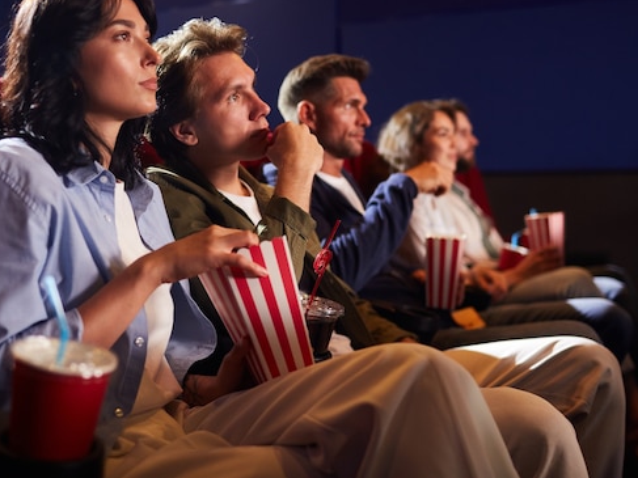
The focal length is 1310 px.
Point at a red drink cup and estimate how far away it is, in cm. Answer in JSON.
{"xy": [56, 397], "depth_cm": 124.6}
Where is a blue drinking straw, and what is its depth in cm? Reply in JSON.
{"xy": [59, 314], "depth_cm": 134.6}
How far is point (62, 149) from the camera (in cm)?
165.6
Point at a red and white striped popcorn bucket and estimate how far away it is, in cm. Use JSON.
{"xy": [263, 311], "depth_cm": 166.3}
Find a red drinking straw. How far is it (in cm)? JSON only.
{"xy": [321, 263], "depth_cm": 189.0}
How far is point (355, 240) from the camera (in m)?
2.39
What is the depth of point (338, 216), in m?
2.52
